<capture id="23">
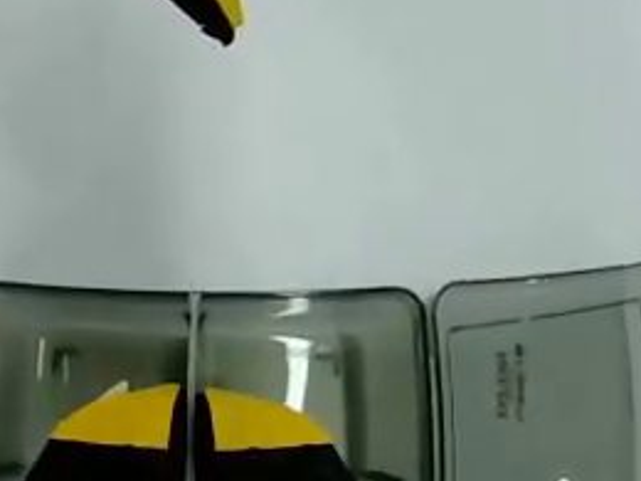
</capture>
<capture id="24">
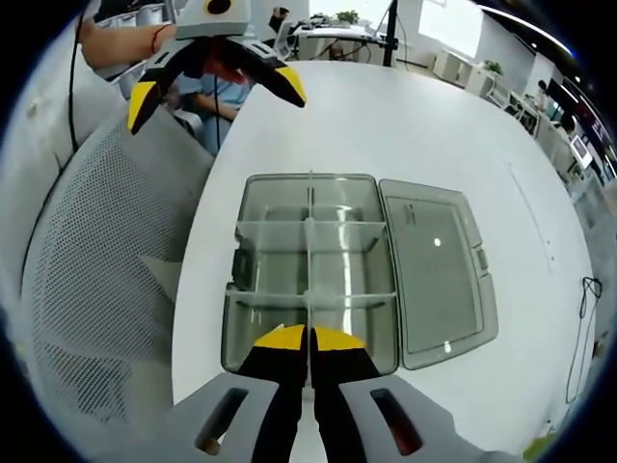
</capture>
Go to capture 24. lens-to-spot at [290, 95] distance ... 15.3 cm.
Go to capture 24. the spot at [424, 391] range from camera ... 12.3 cm.
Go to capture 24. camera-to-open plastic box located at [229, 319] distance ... 12.1 cm.
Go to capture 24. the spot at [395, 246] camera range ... 15.9 cm.
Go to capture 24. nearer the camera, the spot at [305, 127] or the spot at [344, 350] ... The spot at [344, 350].
